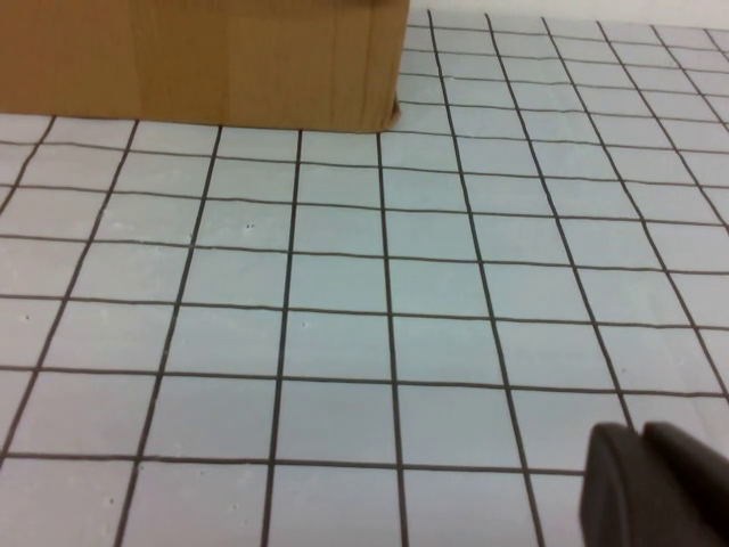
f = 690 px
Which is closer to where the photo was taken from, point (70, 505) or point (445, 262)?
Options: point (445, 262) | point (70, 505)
point (70, 505)
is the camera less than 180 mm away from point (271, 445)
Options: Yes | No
No
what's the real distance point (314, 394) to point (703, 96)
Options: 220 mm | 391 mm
391 mm
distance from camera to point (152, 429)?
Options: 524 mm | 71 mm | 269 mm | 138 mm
269 mm
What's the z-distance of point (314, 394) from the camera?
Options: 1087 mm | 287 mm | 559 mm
287 mm
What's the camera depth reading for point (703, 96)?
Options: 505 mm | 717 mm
505 mm
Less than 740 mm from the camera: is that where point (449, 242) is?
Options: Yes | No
Yes
